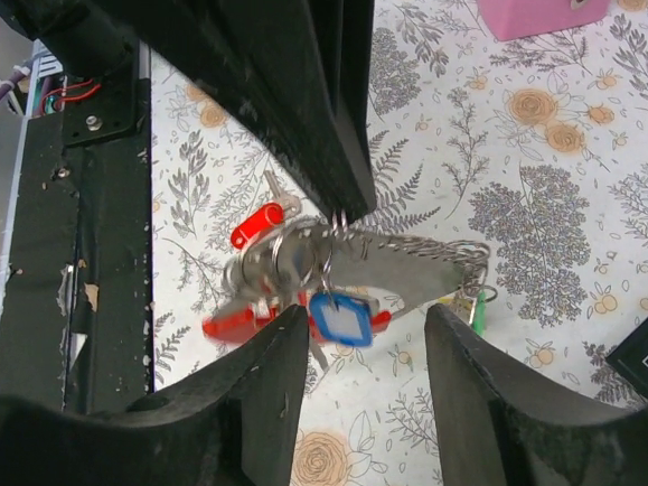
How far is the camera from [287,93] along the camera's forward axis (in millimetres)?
122

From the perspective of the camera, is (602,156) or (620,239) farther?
(602,156)

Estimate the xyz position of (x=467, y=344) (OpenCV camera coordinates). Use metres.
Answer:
(0.031, 0.022, 0.103)

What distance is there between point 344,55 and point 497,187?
0.254 meters

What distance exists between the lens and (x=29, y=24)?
433 millimetres

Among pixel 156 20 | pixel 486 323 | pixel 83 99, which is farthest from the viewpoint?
pixel 83 99

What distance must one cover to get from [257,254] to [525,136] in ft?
1.010

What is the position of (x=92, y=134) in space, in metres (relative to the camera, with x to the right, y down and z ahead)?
(-0.213, -0.100, 0.470)

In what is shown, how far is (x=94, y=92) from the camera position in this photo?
19.44 inches

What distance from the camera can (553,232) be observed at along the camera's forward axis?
0.344m

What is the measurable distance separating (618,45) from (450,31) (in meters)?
0.150

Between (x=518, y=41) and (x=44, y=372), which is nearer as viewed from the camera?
(x=44, y=372)

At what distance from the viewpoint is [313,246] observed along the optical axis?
0.517 ft

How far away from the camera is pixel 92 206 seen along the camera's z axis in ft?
1.435

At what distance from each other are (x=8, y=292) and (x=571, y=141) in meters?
0.471

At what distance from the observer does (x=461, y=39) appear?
0.447 meters

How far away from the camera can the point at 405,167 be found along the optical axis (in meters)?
0.395

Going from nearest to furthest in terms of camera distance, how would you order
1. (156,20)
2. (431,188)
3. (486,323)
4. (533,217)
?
(156,20)
(486,323)
(533,217)
(431,188)

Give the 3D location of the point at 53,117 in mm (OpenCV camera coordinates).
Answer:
(-261, -122, 497)

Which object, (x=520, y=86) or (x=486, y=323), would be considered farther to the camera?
(x=520, y=86)

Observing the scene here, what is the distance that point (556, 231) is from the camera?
1.127ft

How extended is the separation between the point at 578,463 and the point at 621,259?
0.337m

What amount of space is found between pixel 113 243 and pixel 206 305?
10.5 centimetres
